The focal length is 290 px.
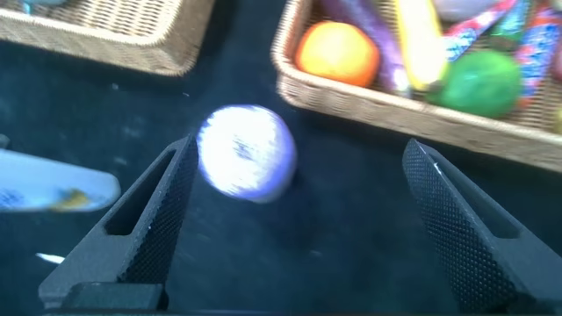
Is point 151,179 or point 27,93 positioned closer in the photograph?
point 151,179

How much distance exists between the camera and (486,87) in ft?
0.771

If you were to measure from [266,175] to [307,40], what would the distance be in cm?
14.2

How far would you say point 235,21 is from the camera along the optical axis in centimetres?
33.8

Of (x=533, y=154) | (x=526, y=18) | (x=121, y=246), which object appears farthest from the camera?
(x=526, y=18)

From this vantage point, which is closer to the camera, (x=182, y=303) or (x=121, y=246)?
(x=121, y=246)

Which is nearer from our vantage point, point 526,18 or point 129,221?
point 129,221

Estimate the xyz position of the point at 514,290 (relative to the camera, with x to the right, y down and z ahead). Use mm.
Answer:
(55, 31, 66)

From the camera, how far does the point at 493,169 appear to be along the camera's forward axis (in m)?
0.287

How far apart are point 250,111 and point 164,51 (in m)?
0.148

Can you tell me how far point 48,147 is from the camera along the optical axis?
32.2 centimetres

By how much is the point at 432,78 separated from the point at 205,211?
239mm

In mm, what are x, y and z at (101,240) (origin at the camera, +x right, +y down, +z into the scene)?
(-46, 21, 73)

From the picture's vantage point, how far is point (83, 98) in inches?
13.03

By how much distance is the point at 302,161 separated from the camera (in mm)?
301

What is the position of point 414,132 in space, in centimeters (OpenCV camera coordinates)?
(14.0, -2.9, 29.4)

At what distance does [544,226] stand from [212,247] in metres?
0.327

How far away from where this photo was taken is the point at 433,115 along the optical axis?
23.9cm

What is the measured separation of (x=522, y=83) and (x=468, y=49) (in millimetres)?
87

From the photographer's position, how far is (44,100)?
0.334 meters

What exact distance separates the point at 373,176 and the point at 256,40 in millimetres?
203

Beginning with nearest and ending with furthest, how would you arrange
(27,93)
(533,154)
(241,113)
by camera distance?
(241,113) < (533,154) < (27,93)

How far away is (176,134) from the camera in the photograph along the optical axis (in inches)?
12.41
